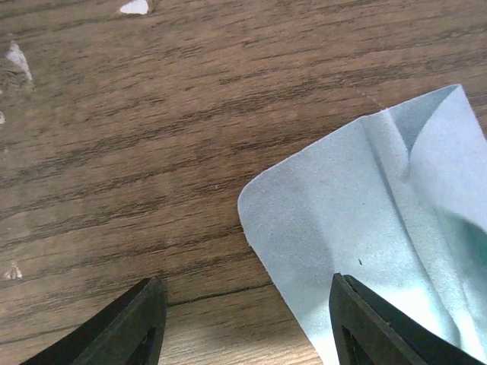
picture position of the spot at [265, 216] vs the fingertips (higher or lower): higher
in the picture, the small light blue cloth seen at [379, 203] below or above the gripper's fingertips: above
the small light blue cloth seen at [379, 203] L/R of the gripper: right
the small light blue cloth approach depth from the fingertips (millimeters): 16
